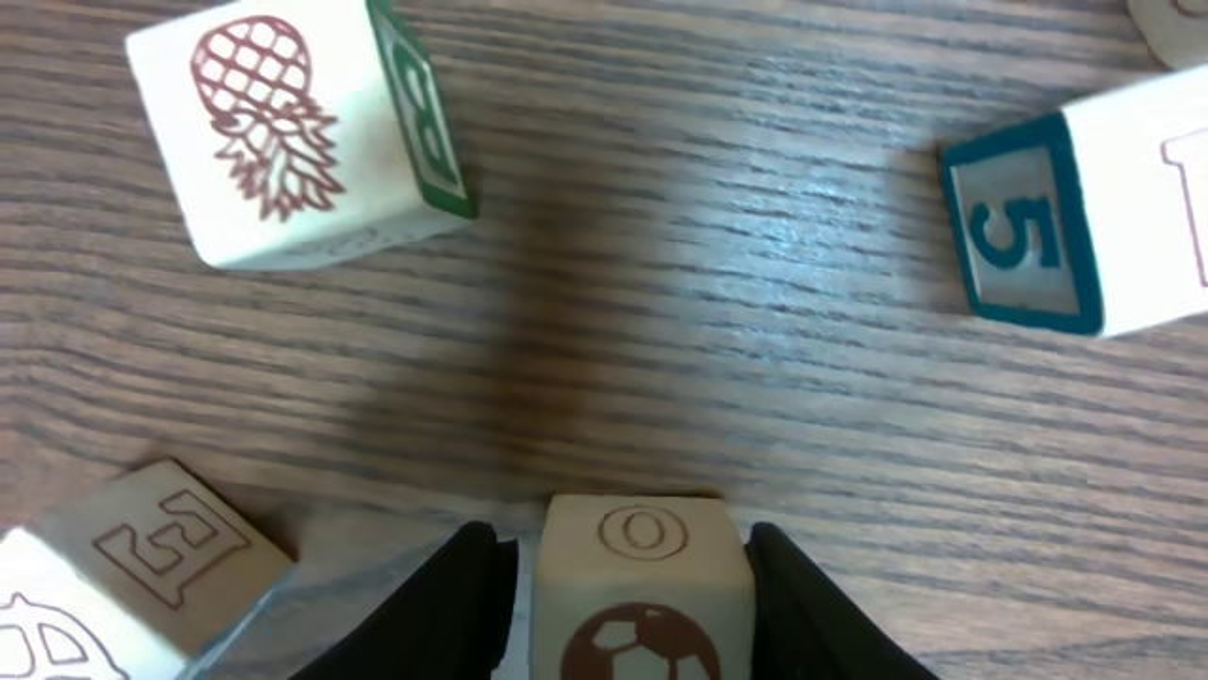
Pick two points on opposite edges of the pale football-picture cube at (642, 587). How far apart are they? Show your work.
Real size ≈ 2.8 cm
Edges: (535, 587), (754, 587)
Size in the image = 754 - 535 = 219 px
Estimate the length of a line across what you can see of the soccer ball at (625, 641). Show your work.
Real size ≈ 1.8 cm
Edges: (570, 641), (710, 641)
Size in the image = 710 - 570 = 140 px
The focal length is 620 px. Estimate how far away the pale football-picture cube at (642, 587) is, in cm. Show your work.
Distance from the camera = focal length * real size / size in the image = 620 * 2.8 / 219 = 7.9 cm
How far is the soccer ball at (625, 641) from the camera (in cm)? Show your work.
Distance from the camera = focal length * real size / size in the image = 620 * 1.8 / 140 = 8.0 cm
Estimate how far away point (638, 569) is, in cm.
8.0
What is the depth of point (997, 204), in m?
0.088
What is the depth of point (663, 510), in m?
0.096
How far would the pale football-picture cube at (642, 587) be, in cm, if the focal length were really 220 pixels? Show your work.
Distance from the camera = focal length * real size / size in the image = 220 * 2.8 / 219 = 2.8 cm
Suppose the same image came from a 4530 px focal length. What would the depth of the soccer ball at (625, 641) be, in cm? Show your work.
Distance from the camera = focal length * real size / size in the image = 4530 * 1.8 / 140 = 58.2 cm
